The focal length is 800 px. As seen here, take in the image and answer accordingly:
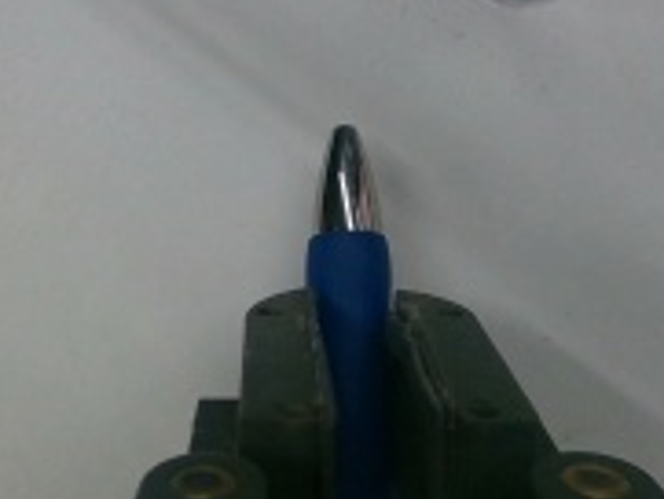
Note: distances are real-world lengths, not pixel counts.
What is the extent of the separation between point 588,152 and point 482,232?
0.020 m

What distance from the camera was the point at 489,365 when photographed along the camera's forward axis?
3.24 inches

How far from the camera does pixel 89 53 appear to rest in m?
0.138

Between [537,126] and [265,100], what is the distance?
0.043 metres

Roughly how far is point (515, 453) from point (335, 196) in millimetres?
53

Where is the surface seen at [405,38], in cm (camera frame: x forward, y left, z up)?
(13.2, -1.2, 3.4)

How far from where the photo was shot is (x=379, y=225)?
0.382 ft

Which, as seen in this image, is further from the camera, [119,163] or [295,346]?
[119,163]

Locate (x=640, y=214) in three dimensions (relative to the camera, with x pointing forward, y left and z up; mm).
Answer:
(121, -45, 5)

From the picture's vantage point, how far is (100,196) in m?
0.131

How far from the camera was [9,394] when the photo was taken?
12.3 centimetres

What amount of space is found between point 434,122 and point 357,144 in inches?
0.51

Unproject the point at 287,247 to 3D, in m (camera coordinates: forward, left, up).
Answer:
(0.124, 0.007, 0.000)

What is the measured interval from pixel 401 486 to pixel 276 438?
0.074ft

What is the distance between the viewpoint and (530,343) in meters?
0.117

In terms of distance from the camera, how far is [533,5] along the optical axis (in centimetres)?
13.2

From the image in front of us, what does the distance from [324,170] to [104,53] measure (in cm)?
4.5

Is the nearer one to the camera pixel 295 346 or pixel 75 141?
pixel 295 346

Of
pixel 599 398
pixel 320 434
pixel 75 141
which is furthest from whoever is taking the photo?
pixel 75 141

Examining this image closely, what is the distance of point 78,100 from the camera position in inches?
5.35

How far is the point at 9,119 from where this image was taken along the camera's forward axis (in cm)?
13.6

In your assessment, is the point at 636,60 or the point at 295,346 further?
the point at 636,60

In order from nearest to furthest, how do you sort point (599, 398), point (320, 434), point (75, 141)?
point (320, 434)
point (599, 398)
point (75, 141)
